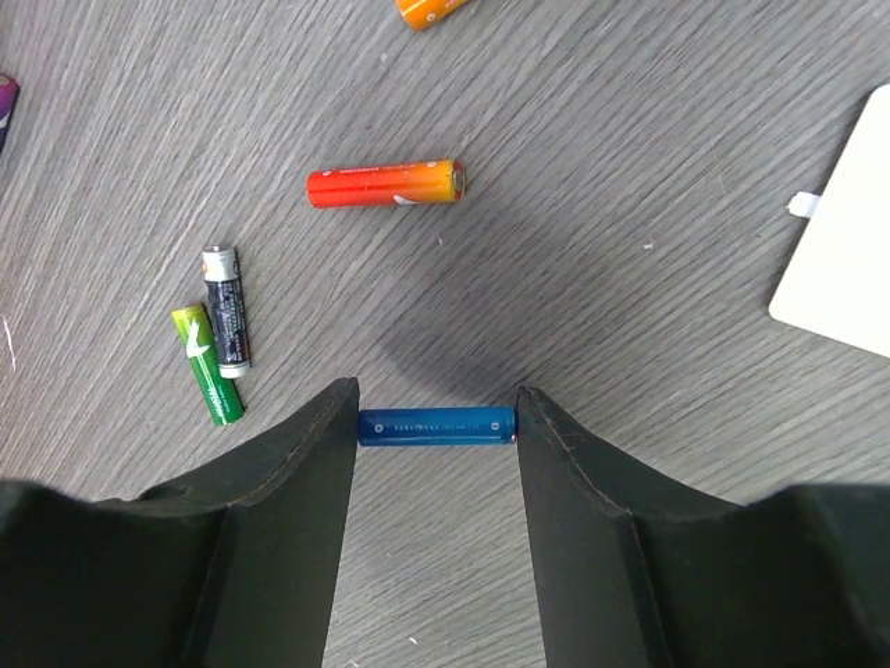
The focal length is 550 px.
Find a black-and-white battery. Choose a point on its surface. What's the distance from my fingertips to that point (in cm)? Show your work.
Where the fingertips would meet: pixel (436, 399), depth ≈ 14.9 cm
Black-and-white battery: pixel (220, 260), depth ≈ 16.8 cm
Forward = object depth − fingertip depth = 16.8 − 14.9 = 1.9 cm
Right of the fingertips ≈ -6.7 cm
Down from the fingertips ≈ -4.0 cm
Distance = √(forward² + right² + down²) = √(1.9² + (-6.7)² + (-4.0)²) = 8.0 cm
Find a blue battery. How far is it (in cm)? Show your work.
Location: (480, 425)
Edges: (359, 428), (514, 425)
Apparent size = √((514 − 359)² + (428 − 425)²) = 155 px
Real size ≈ 4.1 cm
Depth = focal length × real size ÷ apparent size = 550 × 4.1 ÷ 155 = 14.5 cm
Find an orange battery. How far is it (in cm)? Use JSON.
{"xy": [437, 181], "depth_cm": 13.2}
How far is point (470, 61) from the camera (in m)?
0.131
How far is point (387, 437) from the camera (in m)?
0.144
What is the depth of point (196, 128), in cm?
16.7
